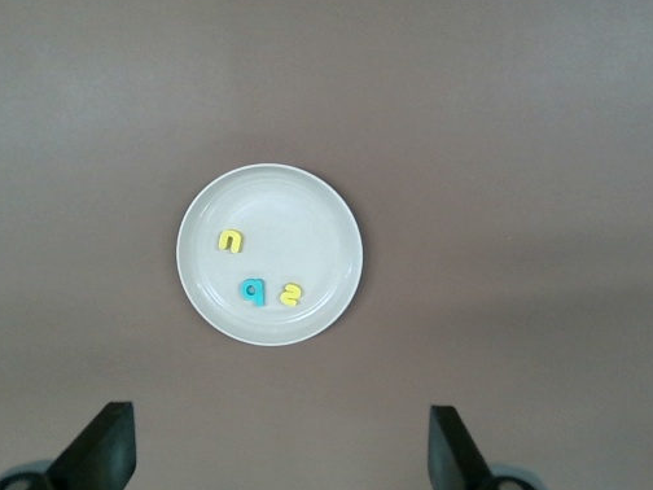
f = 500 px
distance camera to the point at (403, 108): 52.6 centimeters
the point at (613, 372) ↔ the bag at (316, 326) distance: not in this picture
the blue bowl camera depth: not in view
the beige plate vs the point at (33, 484) nearer camera: the point at (33, 484)
